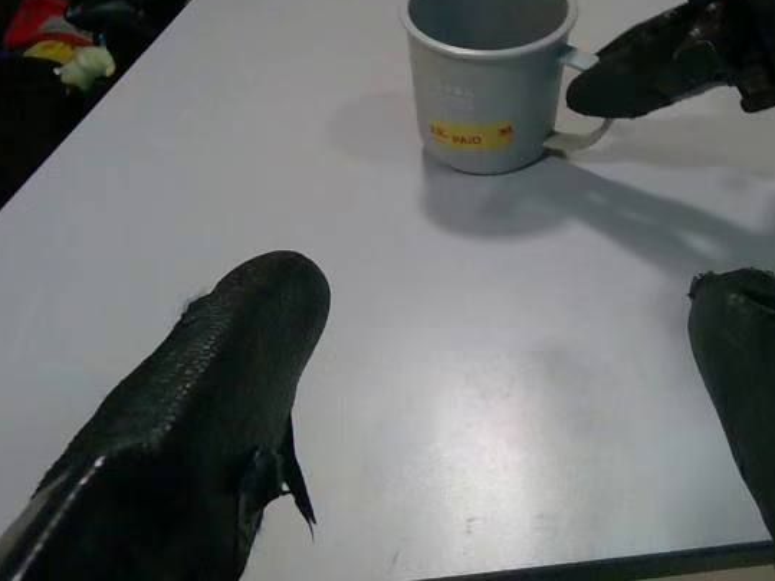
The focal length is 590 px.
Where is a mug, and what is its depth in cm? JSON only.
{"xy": [488, 26], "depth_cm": 33.2}
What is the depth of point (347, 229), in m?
0.315
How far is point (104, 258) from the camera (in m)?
0.314
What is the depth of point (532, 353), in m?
0.251
